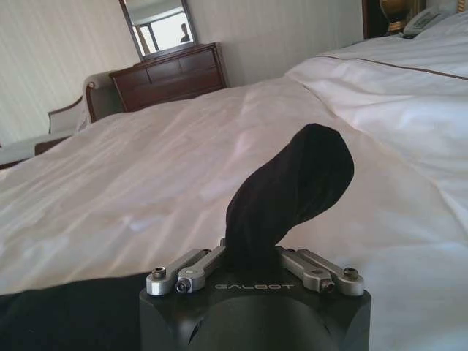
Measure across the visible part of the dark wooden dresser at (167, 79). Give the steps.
Real size ≈ 115.9 cm
Edge pixels: (119, 95), (222, 62)
Apparent size = √((222 − 119)² + (95 − 62)²) = 108 px
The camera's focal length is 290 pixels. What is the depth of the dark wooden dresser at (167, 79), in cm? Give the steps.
Depth = focal length × real size ÷ apparent size = 290 × 115.9 ÷ 108 = 311.2 cm
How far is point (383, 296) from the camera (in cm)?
23.7
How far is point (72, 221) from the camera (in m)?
0.515
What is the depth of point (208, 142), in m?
0.713
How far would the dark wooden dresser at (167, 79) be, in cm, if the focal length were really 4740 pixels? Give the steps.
Depth = focal length × real size ÷ apparent size = 4740 × 115.9 ÷ 108 = 5086.7 cm
